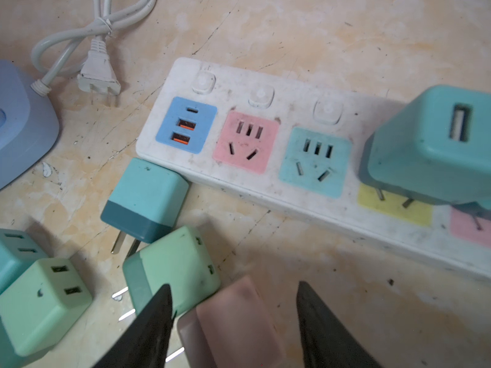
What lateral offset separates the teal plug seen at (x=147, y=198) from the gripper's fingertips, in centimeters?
left by 5.4

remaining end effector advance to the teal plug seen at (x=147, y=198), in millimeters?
50

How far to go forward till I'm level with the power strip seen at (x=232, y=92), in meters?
0.087

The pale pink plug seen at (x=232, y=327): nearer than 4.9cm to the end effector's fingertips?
Yep

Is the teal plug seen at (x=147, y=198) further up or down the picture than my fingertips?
Up

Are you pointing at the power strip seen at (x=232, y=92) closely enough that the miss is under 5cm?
Nope

